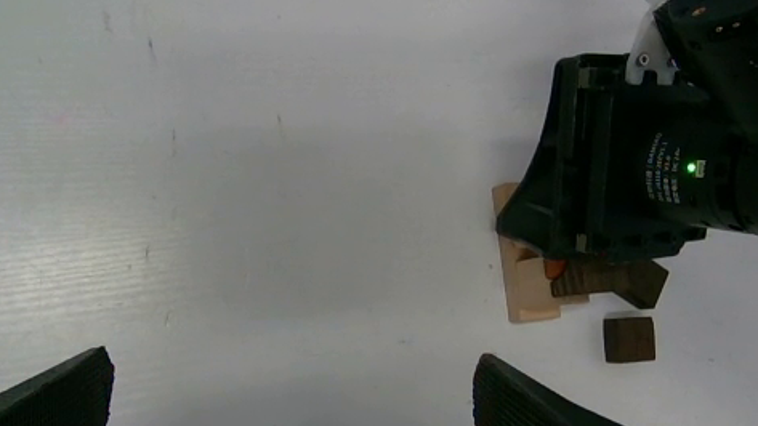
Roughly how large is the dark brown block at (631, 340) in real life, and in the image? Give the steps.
Actual size ≈ 3.3 cm
Edge pixels: (604, 340), (654, 340)
Size in the image = 654 − 604 = 50 px
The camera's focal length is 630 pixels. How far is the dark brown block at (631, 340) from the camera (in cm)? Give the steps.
Distance from the camera = focal length × actual size / size in the image = 630 × 3.3 / 50 = 41.6 cm
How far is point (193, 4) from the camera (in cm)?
37.7
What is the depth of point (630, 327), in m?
0.415
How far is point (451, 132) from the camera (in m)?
0.410
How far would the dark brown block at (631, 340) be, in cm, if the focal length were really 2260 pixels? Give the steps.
Distance from the camera = focal length × actual size / size in the image = 2260 × 3.3 / 50 = 149.2 cm
